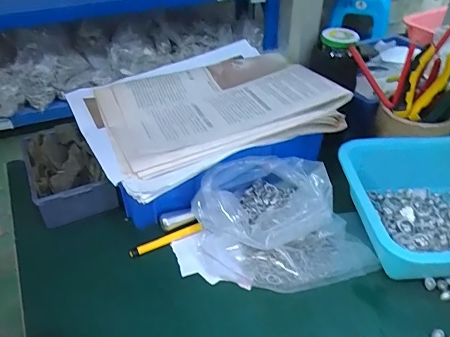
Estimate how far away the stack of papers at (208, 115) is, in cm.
50.9
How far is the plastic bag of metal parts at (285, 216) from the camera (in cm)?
44.0
